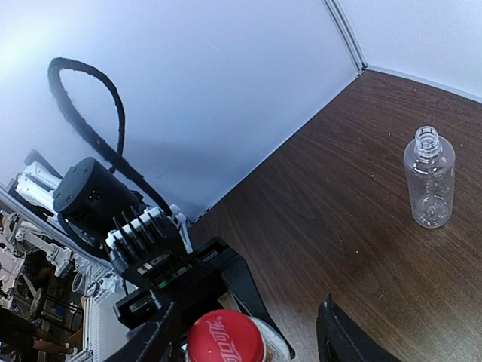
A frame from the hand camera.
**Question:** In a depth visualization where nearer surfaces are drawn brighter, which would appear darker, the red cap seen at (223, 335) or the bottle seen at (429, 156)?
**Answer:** the bottle

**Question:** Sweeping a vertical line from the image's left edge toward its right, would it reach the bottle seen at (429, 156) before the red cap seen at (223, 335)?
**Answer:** no

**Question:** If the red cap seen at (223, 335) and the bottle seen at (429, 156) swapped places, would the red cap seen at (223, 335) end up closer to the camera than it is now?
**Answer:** no

